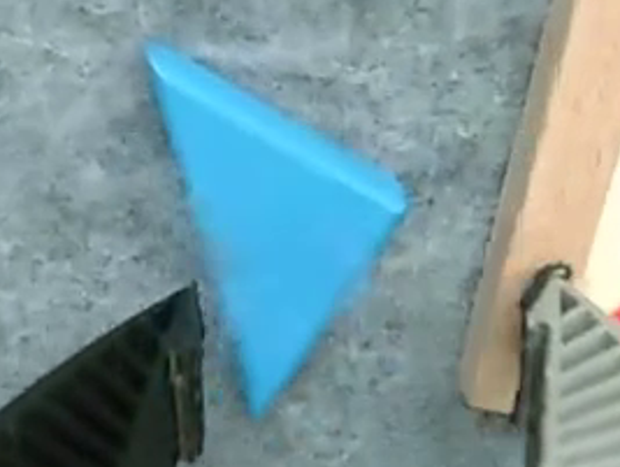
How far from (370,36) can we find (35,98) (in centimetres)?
4.0

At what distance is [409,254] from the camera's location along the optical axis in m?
0.13

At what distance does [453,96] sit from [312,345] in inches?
1.40

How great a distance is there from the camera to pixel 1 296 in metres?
0.13

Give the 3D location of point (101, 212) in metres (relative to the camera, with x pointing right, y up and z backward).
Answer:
(-0.026, 0.003, -0.127)

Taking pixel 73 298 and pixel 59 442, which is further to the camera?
pixel 73 298

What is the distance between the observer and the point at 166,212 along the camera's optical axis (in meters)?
0.13

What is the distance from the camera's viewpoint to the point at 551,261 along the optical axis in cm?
12.4

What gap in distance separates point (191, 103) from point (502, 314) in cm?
4.5

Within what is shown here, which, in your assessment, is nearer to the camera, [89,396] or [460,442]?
[89,396]

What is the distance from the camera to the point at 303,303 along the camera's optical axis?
127 millimetres

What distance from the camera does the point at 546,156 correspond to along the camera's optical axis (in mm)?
119

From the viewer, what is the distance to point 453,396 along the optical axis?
13.9 centimetres

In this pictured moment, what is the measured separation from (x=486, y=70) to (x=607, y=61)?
0.046 feet

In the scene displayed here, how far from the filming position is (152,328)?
0.398 ft

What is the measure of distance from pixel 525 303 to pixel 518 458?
0.096 ft

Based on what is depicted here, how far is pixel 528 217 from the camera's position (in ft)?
0.40

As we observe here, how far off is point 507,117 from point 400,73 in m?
0.01

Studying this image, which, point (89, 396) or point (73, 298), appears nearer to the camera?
point (89, 396)

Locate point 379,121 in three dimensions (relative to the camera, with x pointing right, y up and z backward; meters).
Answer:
(0.008, 0.013, -0.124)

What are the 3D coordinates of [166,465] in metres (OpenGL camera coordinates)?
(-0.016, -0.026, -0.120)
